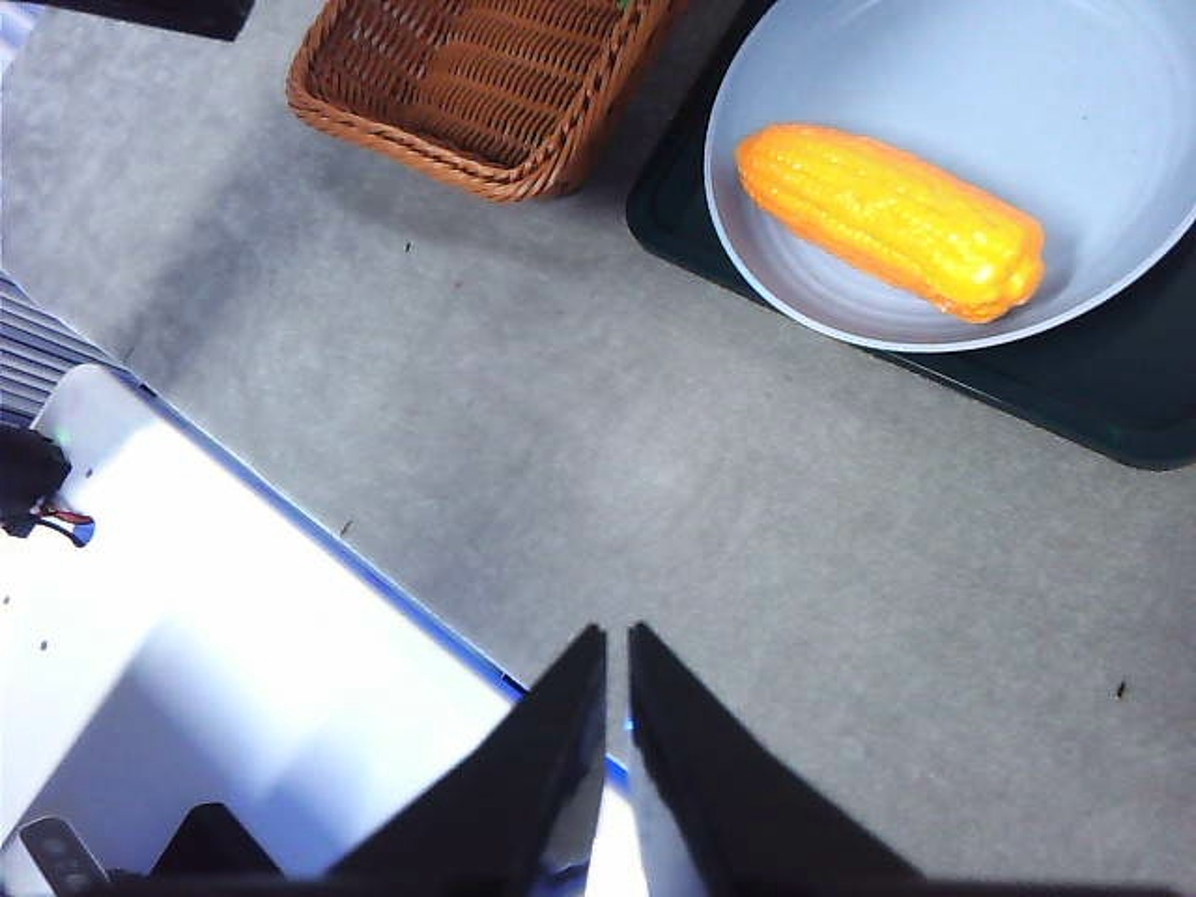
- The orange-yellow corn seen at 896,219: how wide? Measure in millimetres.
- Approximately 47 millimetres.
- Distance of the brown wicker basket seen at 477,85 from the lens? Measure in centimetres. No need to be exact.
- 47 centimetres or so.
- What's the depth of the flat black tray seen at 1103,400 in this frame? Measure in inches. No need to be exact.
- Estimated at 12 inches.
